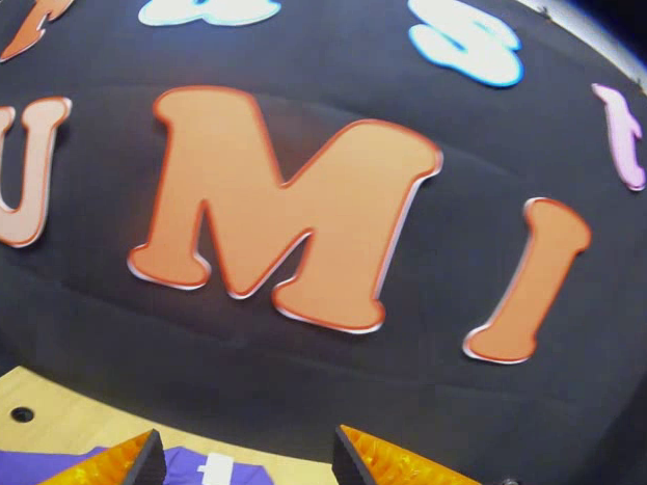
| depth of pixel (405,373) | 48cm |
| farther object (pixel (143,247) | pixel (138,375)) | Pixel (138,375) |
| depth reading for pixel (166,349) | 45cm |
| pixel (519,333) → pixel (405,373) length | 21cm |
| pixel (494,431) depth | 54cm |
